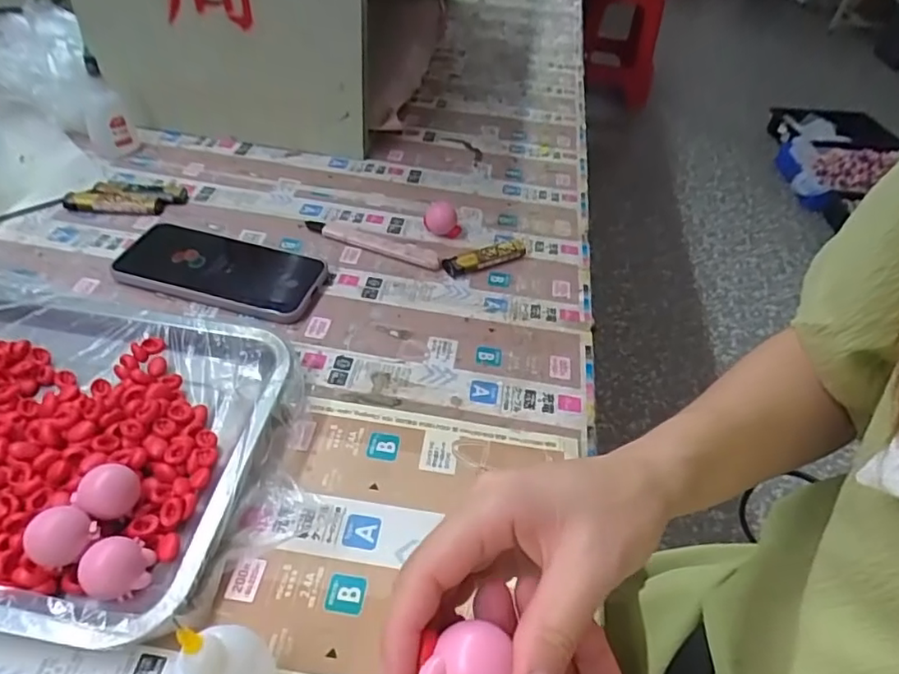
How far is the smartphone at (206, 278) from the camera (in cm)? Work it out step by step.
Edges: (124, 250), (313, 296)
Real size across the line of sight ~ 16.1 cm
Size in pixels = sqrt((313 - 124)**2 + (296 - 250)**2) = 195 px
Focal length ~ 580 px
Depth = focal length * real size / size in pixels = 580 * 16.1 / 195 = 47.9 cm
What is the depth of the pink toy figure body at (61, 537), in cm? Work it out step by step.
Edges: (81, 509), (35, 563)
Real size across the line of sight ~ 3.6 cm
Size in pixels = sqrt((81 - 35)**2 + (563 - 509)**2) = 71 px
Depth = focal length * real size / size in pixels = 580 * 3.6 / 71 = 29.4 cm
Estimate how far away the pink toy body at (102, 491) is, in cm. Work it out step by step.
Edges: (73, 493), (141, 493)
Real size across the line of sight ~ 3.7 cm
Size in pixels = 141 - 73 = 68 px
Depth = focal length * real size / size in pixels = 580 * 3.7 / 68 = 31.6 cm
